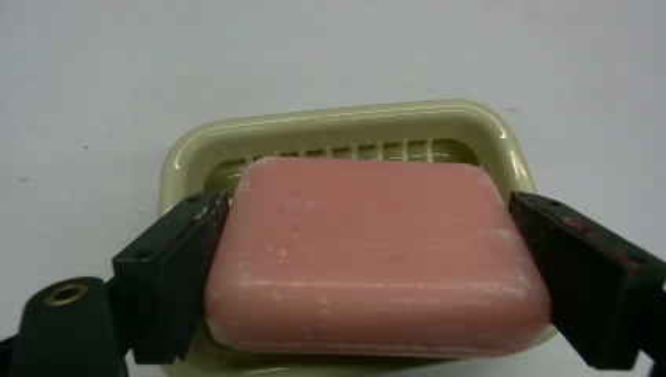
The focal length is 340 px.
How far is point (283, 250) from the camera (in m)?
0.073
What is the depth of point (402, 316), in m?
0.067
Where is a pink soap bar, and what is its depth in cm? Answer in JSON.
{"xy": [373, 263], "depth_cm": 7.2}
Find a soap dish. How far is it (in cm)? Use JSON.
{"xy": [450, 129], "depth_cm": 12.7}
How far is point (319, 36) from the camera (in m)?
0.179
